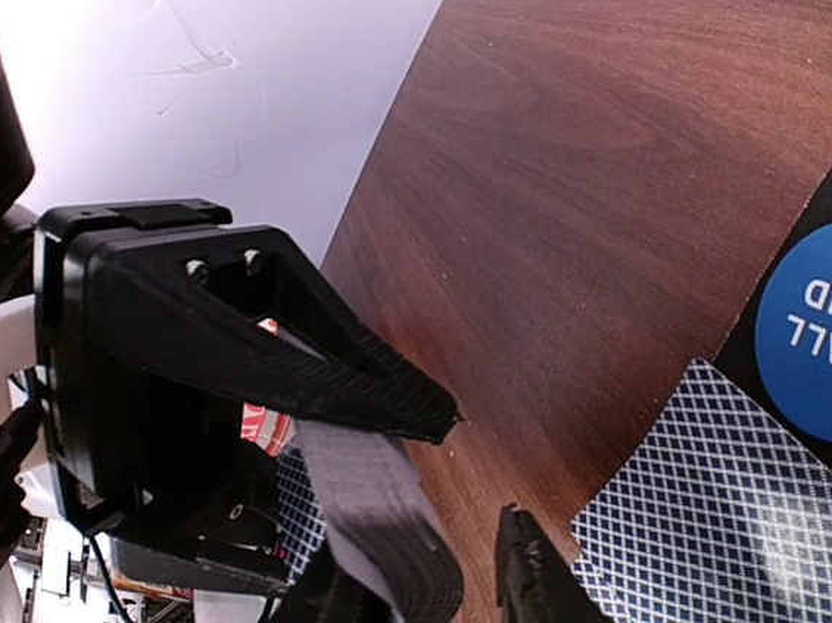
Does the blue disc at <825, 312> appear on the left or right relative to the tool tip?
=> Right.
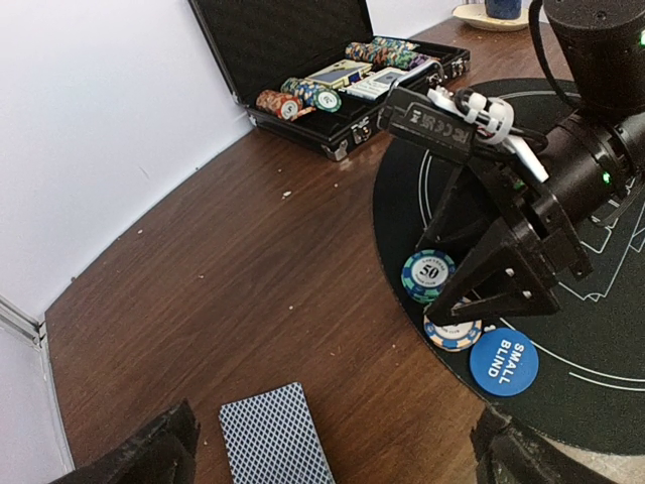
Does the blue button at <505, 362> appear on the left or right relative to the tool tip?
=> Right.
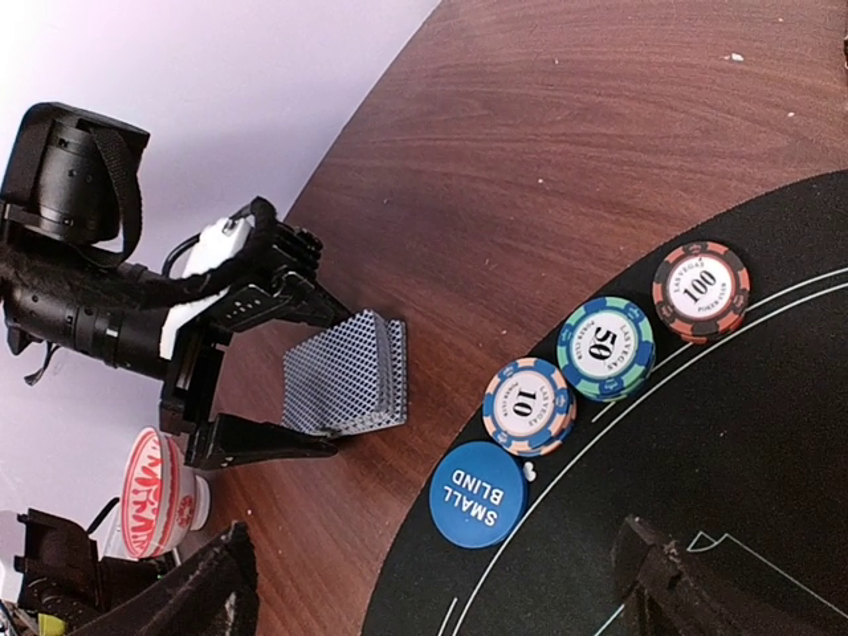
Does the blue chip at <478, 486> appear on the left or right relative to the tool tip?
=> Right.
